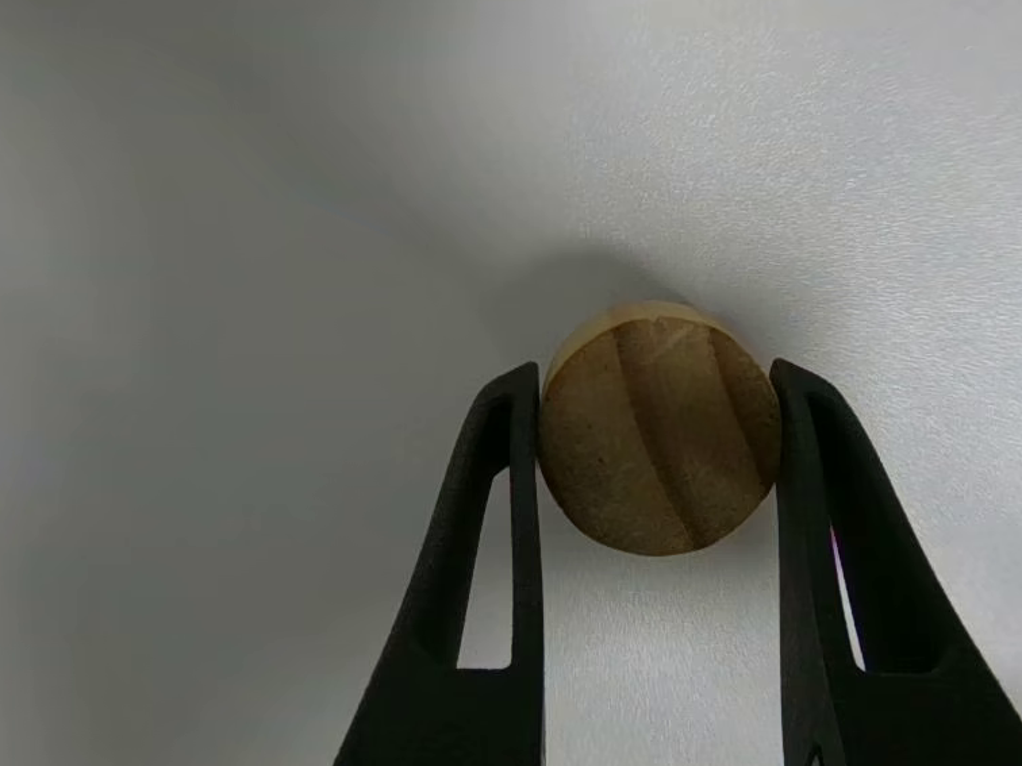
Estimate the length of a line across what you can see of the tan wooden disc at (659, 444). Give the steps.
Real size ≈ 3.4 cm
Opposite edges: (659, 303), (659, 555)
Size in pixels = 555 - 303 = 252 px
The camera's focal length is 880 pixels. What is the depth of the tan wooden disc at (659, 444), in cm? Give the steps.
Depth = focal length · real size / size in pixels = 880 · 3.4 / 252 = 11.9 cm
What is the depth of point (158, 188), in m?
0.15
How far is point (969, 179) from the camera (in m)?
0.15
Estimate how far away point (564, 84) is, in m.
0.14
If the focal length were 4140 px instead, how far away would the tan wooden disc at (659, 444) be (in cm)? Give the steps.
Depth = focal length · real size / size in pixels = 4140 · 3.4 / 252 = 55.9 cm
